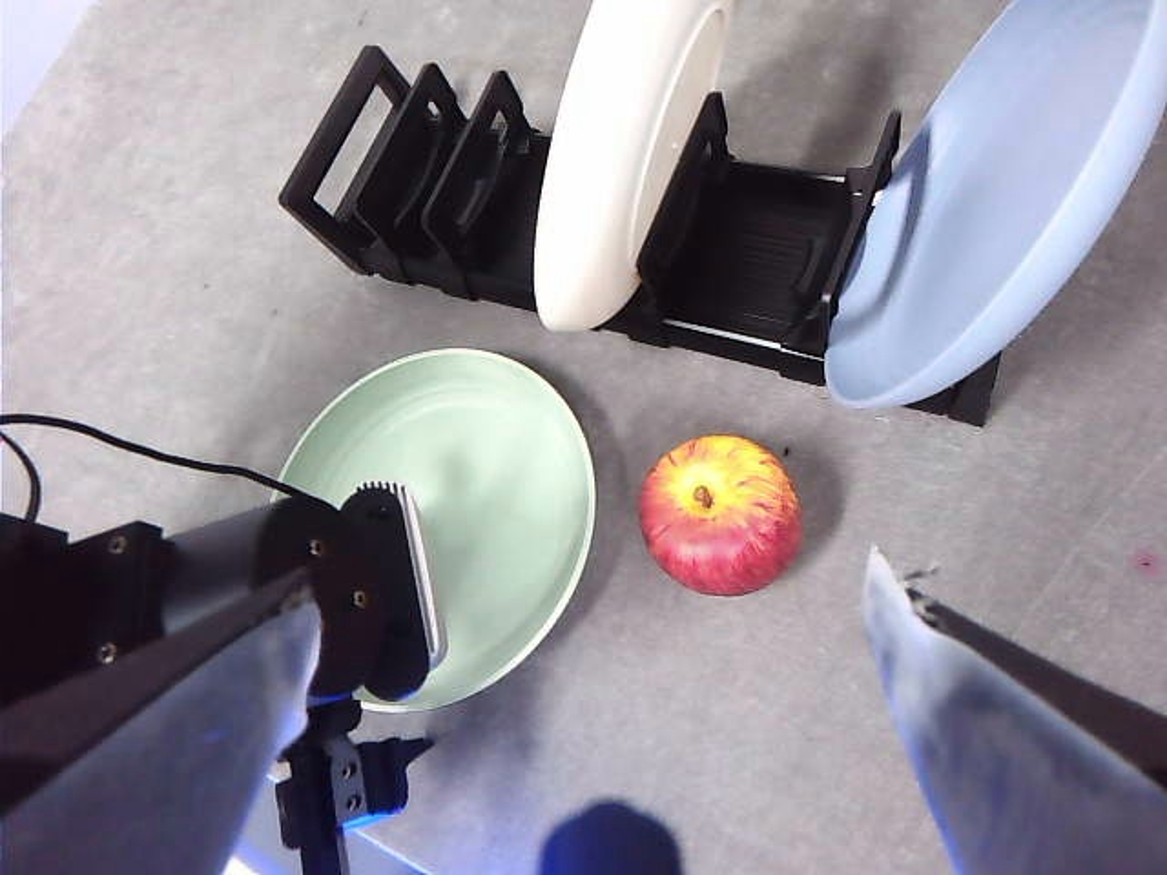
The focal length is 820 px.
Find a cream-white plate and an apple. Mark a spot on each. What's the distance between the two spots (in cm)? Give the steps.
Cream-white plate: pixel (629, 157), depth ~ 31.5 cm
Apple: pixel (717, 514), depth ~ 35.4 cm
Difference in the image plane ~ 14.6 cm
Depth difference = 35.4 - 31.5 = 3.9 cm
Straight-line distance = sqrt(difference in the image plane**2 + depth difference**2) = sqrt(14.6**2 + 3.9**2) = 15.1 cm
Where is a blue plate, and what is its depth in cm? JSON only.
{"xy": [994, 201], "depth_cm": 34.9}
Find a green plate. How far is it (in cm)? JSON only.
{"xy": [475, 474], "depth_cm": 47.2}
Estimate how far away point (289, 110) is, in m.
0.645
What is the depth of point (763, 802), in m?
0.366
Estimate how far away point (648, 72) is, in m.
0.303
